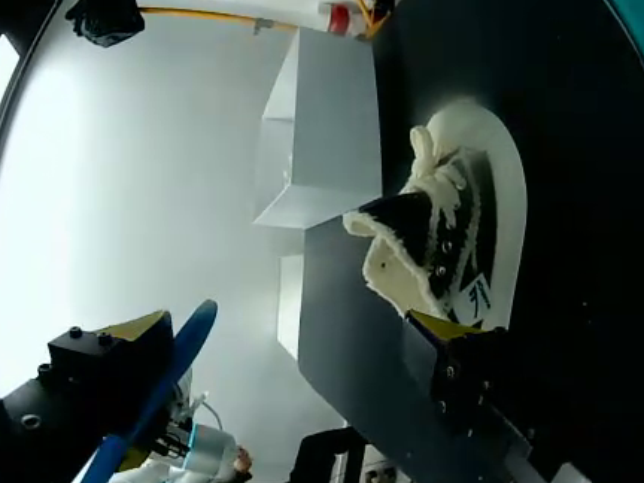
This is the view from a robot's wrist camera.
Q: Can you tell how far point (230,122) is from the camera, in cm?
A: about 157.5 cm
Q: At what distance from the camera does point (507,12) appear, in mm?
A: about 207 mm
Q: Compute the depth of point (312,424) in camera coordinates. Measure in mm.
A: about 1725 mm
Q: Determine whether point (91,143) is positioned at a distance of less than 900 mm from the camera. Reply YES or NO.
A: NO
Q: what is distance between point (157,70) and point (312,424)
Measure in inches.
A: about 91.5 in
